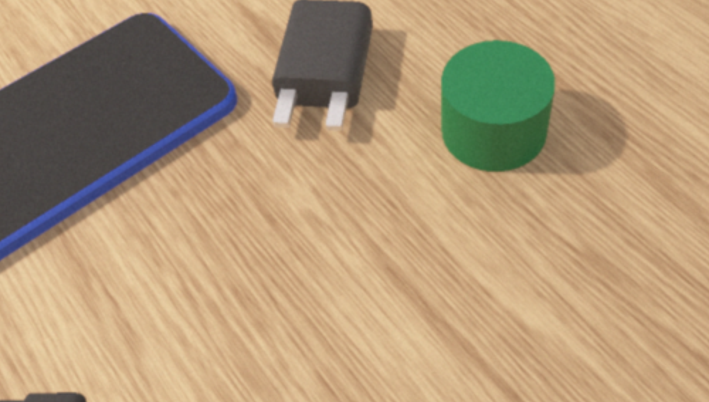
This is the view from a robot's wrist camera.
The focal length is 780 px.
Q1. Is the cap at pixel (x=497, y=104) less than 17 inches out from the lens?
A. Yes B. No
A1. A. Yes

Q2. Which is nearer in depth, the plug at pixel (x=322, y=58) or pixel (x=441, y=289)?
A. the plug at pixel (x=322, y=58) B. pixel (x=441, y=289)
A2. B. pixel (x=441, y=289)

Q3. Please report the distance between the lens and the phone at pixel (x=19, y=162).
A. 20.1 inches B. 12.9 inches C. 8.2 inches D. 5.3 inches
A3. B. 12.9 inches

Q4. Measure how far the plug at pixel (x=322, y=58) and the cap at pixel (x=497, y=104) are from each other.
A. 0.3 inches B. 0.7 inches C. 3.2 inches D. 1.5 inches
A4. C. 3.2 inches

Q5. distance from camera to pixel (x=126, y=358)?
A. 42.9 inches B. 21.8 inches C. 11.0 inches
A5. C. 11.0 inches

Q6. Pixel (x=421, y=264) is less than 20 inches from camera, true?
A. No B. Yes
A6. B. Yes

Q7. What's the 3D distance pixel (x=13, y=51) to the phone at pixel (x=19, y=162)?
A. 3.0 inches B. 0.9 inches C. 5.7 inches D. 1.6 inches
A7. A. 3.0 inches

